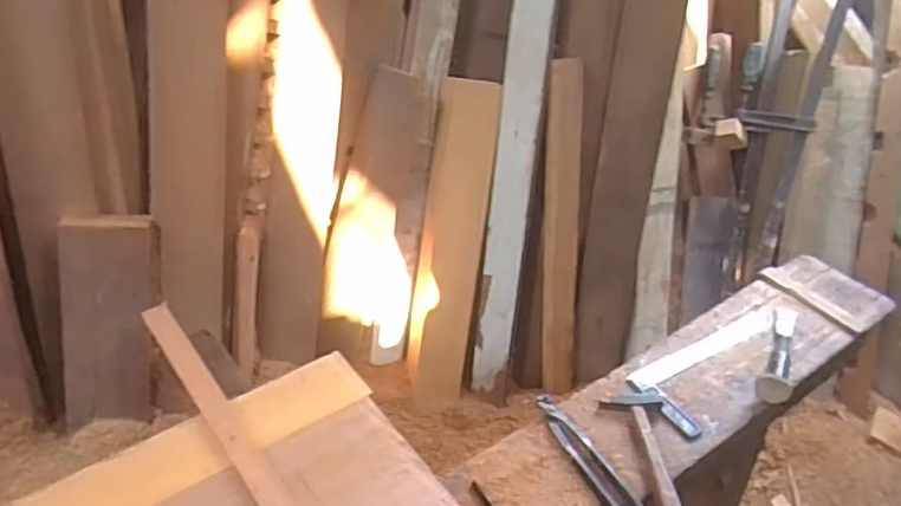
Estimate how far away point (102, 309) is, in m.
1.119
